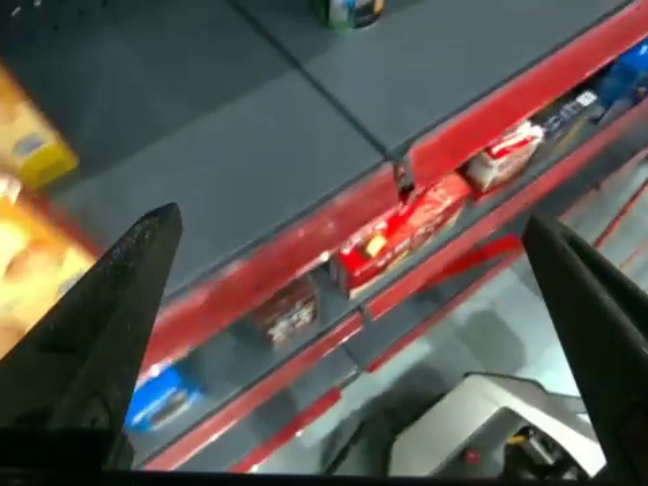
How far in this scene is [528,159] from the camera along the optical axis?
2.482 feet

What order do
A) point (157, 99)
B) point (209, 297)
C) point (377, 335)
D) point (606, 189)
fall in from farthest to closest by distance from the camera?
point (606, 189) → point (377, 335) → point (157, 99) → point (209, 297)

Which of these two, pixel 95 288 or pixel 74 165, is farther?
pixel 74 165

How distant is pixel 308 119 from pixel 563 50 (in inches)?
9.17

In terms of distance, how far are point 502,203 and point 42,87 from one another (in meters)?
0.690

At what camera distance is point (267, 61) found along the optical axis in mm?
378

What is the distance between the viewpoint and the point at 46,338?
78 mm

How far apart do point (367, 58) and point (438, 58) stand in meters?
0.059

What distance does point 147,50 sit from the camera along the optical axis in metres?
0.376

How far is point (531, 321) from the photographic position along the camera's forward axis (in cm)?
124.2

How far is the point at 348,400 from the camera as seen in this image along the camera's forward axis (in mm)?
1134

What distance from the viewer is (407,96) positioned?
36.4 centimetres

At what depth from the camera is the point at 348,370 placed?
1019mm

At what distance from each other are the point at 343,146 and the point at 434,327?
0.967 meters

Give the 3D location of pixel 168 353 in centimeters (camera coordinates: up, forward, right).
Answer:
(-7.4, 29.7, -10.5)

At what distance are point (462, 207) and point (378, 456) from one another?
0.697m

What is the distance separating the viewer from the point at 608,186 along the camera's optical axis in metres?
1.320

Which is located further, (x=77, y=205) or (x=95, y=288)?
(x=77, y=205)

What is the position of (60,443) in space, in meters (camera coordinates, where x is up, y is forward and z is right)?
(-0.030, 0.065, -0.039)

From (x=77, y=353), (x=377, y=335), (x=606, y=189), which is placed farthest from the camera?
(x=606, y=189)

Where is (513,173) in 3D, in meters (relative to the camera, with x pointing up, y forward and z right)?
(0.117, 0.763, 0.318)

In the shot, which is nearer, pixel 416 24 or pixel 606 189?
pixel 416 24

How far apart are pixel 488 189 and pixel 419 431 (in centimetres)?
65.5
